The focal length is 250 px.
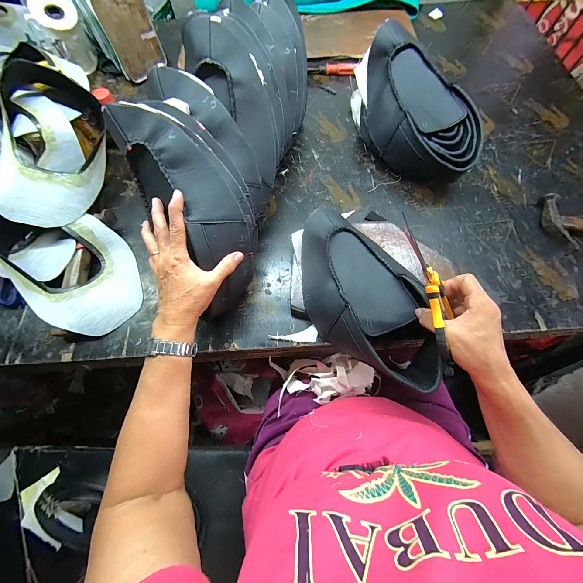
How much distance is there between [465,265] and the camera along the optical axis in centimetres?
44.8

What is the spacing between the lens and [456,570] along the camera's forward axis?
0.530 feet

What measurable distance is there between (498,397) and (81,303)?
0.587 meters

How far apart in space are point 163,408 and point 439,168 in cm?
56.9

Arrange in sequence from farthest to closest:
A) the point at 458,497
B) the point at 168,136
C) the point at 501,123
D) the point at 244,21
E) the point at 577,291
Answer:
the point at 501,123 > the point at 577,291 > the point at 244,21 > the point at 168,136 > the point at 458,497

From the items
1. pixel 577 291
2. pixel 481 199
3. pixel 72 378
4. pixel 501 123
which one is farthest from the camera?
pixel 72 378

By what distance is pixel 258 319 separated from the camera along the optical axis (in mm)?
417

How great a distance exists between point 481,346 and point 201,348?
37.2 cm

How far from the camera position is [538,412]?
279 mm

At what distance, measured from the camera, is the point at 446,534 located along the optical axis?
18.0cm

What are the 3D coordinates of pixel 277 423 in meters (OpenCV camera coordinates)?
(-0.023, 0.224, 0.431)

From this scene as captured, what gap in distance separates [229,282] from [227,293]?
16 mm

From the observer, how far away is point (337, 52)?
2.150 ft

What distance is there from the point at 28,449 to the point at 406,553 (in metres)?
0.775

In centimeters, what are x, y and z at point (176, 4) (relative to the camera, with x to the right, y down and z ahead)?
(-46.0, -115.2, 102.0)

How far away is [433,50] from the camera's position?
0.699 m

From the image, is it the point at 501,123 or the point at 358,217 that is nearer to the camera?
the point at 358,217

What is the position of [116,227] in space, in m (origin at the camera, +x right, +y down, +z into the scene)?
(-0.324, -0.119, 0.470)

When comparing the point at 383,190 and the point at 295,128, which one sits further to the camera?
the point at 383,190

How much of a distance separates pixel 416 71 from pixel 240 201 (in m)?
0.421

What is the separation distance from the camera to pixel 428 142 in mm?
444

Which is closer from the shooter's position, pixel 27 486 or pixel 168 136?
pixel 168 136

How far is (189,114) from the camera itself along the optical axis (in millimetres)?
330
